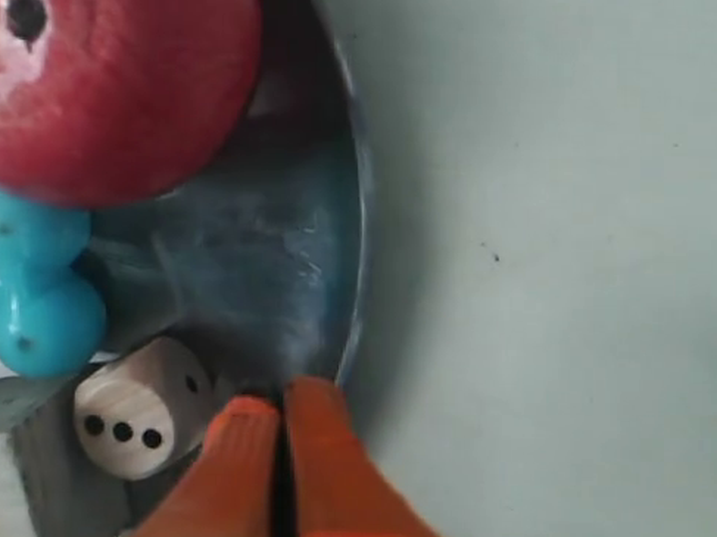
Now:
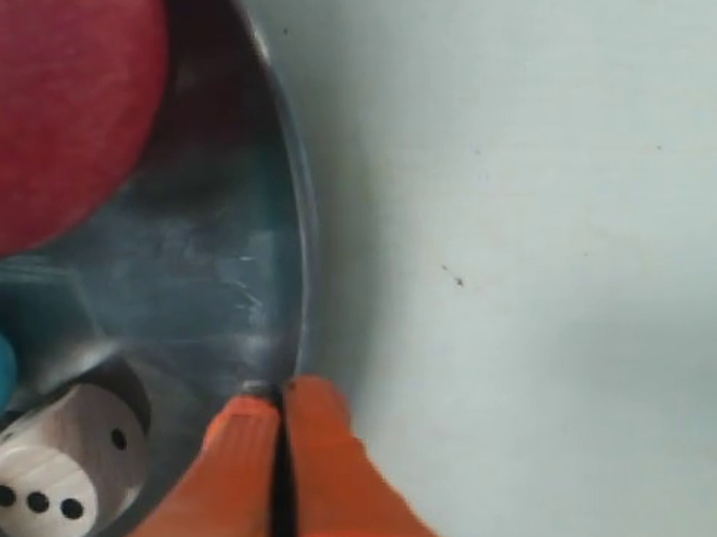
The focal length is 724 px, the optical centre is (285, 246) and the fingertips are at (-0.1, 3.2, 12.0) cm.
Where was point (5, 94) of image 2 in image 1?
[150, 61]
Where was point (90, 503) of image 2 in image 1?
[168, 435]
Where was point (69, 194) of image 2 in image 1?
[184, 149]
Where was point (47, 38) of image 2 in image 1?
[183, 20]
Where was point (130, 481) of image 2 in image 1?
[200, 422]
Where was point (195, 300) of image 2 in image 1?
[264, 267]
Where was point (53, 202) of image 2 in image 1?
[172, 154]
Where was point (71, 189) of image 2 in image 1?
[186, 144]
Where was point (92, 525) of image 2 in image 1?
[168, 454]
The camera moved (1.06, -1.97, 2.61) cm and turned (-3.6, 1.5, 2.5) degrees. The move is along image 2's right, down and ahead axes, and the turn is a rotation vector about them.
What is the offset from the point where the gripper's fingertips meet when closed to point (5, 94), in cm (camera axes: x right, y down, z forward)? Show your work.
In image 1: (150, 61)
Lens distortion: small
Corrected for the turn = (150, 61) rotated by (3.6, -1.5, -2.5) degrees = (118, 17)
Shift in x = 118 - 5 = 113 px
Pixels from centre = 118 - 285 = -167 px
Depth = (focal length × move right - pixels from centre × move ahead) / shift = (724 × 1.06 - (-167) × 2.61) / 113 = (767.44 - (-435.87)) / 113 = 1203.31 / 113 = 10.6 cm
Right of the camera = (x - centre x) × depth / focal length = (5 - 285) × 10.6 / 724 = -4.1 cm
Down from the camera = (y - centre y) × depth / focal length = (94 - 246) × 10.6 / 724 = -2.2 cm
Offset = (right, down, depth) - fingertips = (-4.1, -2.2, 10.6) - (-0.1, 3.2, 12.0) = (-4.0, -5.4, -1.4) cm
Between the fingers? no
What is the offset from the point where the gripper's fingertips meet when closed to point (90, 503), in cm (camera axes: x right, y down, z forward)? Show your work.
In image 1: (168, 435)
Lens distortion: small
Corrected for the turn = (168, 435) rotated by (3.6, -1.5, -2.5) degrees = (158, 393)
Shift in y = 393 - 503 = -110 px
Pixels from centre = 393 - 246 = 147 px
Depth = (focal length × move down - pixels from centre × move ahead) / shift = (724 × (-1.97) - 147 × 2.61) / (-110) = (-1426.28 - 383.67) / (-110) = -1809.95 / (-110) = 16.5 cm
Right of the camera = (x - centre x) × depth / focal length = (90 - 285) × 16.5 / 724 = -4.4 cm
Down from the camera = (y - centre y) × depth / focal length = (503 - 246) × 16.5 / 724 = 5.9 cm
Offset = (right, down, depth) - fingertips = (-4.4, 5.9, 16.5) - (-0.1, 3.2, 12.0) = (-4.3, 2.7, 4.5) cm
Between the fingers? no
